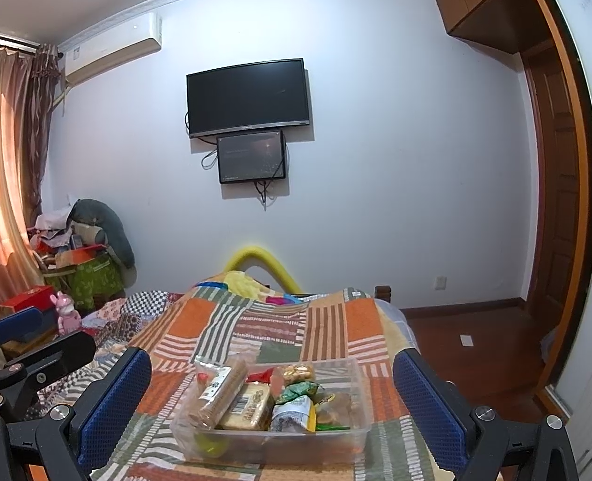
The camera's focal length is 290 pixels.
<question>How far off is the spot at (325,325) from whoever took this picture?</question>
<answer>0.80 m</answer>
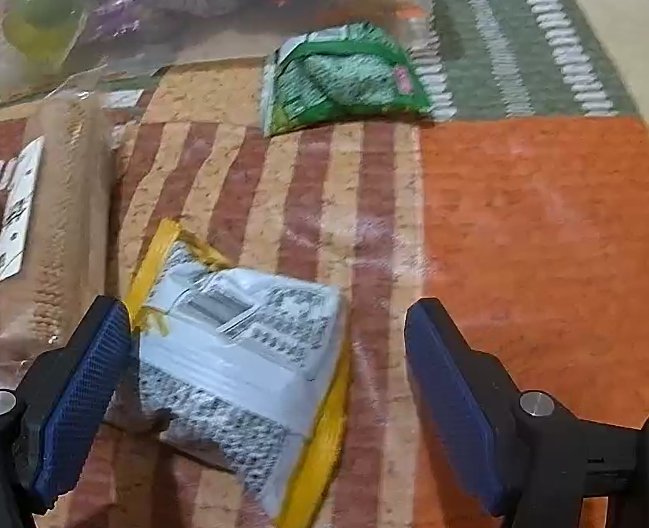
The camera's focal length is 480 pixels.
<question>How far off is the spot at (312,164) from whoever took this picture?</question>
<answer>0.17 m</answer>
